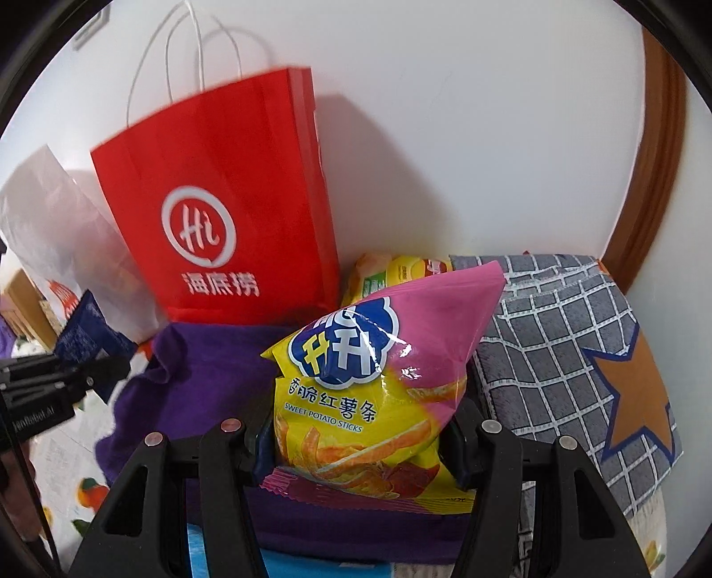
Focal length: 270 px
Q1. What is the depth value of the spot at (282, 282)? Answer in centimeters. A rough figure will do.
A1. The spot at (282, 282) sits about 24 cm away.

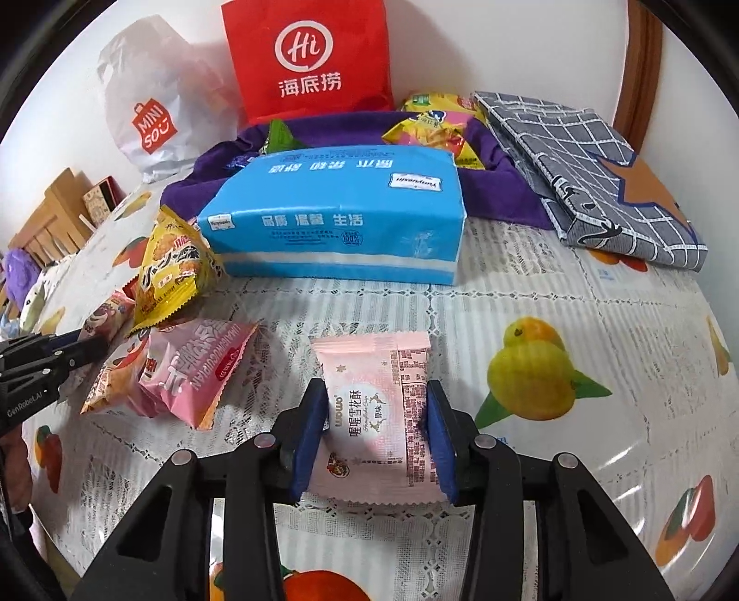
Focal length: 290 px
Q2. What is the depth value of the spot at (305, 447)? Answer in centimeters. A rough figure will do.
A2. The spot at (305, 447) sits about 7 cm away.

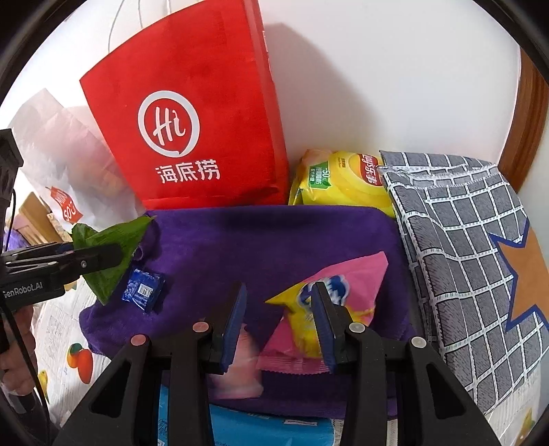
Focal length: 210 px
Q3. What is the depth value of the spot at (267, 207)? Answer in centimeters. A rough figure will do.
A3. The spot at (267, 207) sits about 24 cm away.

